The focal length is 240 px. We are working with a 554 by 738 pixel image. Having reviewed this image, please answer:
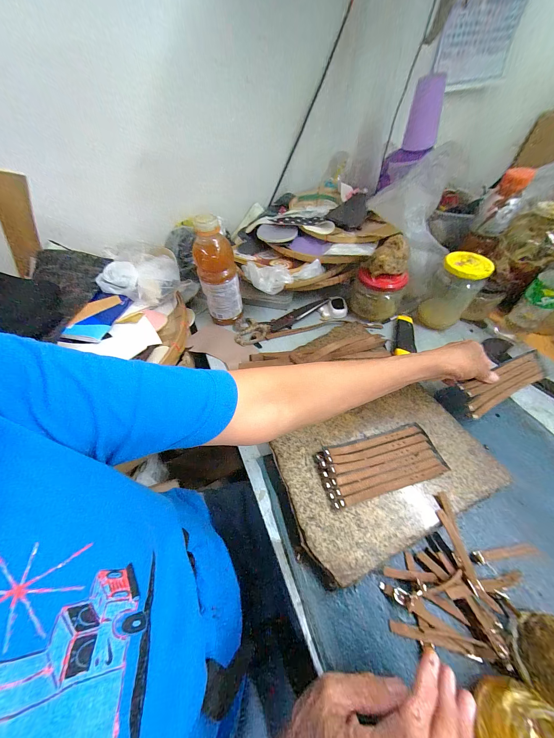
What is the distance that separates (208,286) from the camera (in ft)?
1.460

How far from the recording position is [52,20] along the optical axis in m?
0.232

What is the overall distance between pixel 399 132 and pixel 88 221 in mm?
741

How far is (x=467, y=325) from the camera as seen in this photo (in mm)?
480

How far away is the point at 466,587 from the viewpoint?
9.81 inches

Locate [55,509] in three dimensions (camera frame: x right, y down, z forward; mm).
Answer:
(-131, 83, 144)

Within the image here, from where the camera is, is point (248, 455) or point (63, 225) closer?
point (248, 455)

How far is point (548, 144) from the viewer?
32.22 inches

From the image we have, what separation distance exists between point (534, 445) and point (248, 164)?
77.8 centimetres

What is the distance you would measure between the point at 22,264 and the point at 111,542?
649 millimetres

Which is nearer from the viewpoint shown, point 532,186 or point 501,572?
point 501,572

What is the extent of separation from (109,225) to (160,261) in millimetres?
143

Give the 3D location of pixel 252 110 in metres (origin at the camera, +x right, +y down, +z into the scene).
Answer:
(-0.039, -0.415, 0.391)

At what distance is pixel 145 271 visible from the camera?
19.98 inches

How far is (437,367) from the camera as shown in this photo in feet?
0.988

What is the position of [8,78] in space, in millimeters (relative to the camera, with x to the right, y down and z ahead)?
(-333, -360, 301)

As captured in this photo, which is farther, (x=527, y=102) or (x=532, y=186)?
(x=527, y=102)

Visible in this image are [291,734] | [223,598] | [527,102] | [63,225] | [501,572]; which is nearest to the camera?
[291,734]

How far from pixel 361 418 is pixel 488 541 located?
19.1 centimetres

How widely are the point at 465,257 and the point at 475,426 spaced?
0.914ft

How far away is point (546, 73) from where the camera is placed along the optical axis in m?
0.630

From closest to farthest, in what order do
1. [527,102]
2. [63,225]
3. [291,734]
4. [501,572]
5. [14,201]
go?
[291,734], [501,572], [14,201], [63,225], [527,102]

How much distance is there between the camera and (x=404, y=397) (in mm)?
373
